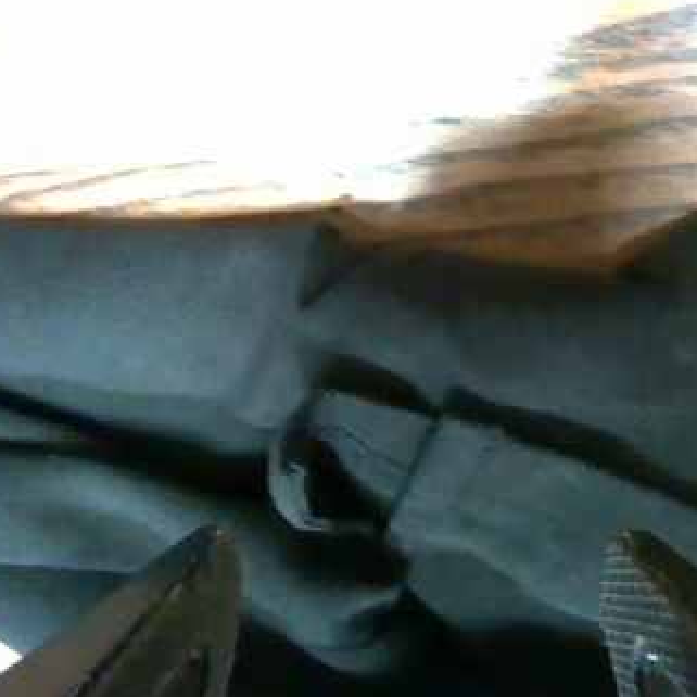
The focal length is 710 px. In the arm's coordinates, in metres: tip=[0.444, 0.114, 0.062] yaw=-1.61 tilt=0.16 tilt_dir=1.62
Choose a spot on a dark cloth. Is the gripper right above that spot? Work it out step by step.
Dark cloth: pixel (37, 394)
Where the gripper would land: (459, 387)
Error right in the picture ≈ -0.103 m
Error up in the picture ≈ -0.019 m
Picture right, in the arm's axes = (cos(yaw), sin(yaw)) = (cos(-1.61), sin(-1.61)) = (-0.039, -0.999)
Picture up, in the arm's axes = (-sin(yaw), cos(yaw)) = (0.999, -0.039)
Move = error right × picture right + error up × picture up = -0.103 × (-0.039, -0.999) + (-0.019) × (0.999, -0.039) = (-0.015, 0.104) m
Target = tip + move = (0.444, 0.114) + (-0.015, 0.104) = (0.429, 0.218) m
Length of the move = √((-0.015)² + 0.104²) = 0.105 m
Lined up (within 0.02 m)? 0.105 ≥ 0.02, so no
